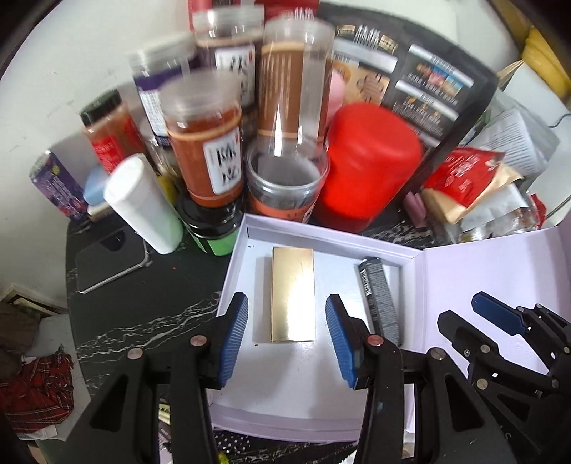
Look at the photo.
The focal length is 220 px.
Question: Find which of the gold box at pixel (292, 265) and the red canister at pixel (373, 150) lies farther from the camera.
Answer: The gold box.

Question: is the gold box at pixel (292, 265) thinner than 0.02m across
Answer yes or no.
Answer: No.

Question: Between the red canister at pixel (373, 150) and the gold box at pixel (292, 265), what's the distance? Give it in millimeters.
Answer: Around 139mm.

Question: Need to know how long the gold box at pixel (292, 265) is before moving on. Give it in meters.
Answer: Around 0.097m.

